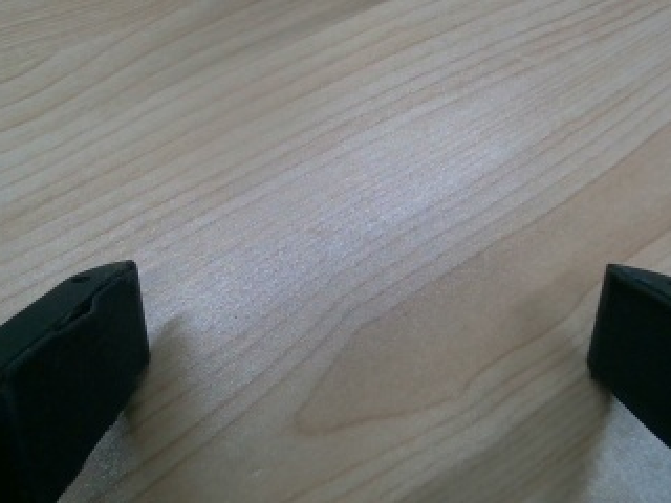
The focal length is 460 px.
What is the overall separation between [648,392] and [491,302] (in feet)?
0.12

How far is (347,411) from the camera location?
3.67 inches

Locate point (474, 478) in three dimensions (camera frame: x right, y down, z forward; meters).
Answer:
(0.027, 0.044, 0.089)

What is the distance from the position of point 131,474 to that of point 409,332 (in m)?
0.06

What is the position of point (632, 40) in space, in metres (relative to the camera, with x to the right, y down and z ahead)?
(0.094, -0.067, 0.147)

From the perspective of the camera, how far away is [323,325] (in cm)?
10.1

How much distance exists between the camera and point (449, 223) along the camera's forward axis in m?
0.11

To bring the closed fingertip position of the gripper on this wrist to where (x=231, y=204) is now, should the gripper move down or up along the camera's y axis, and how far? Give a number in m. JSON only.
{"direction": "up", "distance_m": 0.018}

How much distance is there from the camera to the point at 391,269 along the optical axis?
0.11 m

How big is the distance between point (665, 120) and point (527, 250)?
0.06m

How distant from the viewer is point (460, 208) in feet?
0.38

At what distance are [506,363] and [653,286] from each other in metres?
0.03

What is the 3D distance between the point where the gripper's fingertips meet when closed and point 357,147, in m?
0.04

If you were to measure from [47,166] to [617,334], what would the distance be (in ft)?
0.44

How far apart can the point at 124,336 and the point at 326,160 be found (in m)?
0.07

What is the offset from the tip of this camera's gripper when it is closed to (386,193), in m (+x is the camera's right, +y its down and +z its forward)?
(0.007, -0.021, 0.004)

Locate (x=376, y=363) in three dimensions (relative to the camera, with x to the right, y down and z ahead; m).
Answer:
(0.009, 0.024, 0.098)

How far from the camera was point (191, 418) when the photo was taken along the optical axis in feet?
0.30

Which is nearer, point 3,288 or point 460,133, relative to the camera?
point 3,288

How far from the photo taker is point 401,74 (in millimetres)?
136

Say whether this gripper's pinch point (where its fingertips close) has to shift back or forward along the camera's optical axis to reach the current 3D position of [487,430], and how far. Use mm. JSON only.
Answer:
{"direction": "back", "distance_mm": 20}

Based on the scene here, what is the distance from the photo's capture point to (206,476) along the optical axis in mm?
87

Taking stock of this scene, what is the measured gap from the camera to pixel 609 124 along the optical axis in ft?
0.43

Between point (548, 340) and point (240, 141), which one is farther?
point (240, 141)
